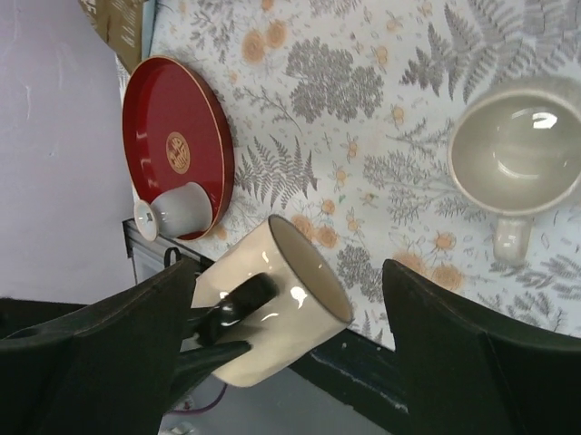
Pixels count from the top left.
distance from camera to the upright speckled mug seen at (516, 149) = 0.29 metres
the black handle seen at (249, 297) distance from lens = 0.17 metres
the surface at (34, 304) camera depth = 0.17 metres
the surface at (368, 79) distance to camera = 0.36 metres
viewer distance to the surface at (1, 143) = 0.62 metres
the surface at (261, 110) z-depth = 0.46 metres
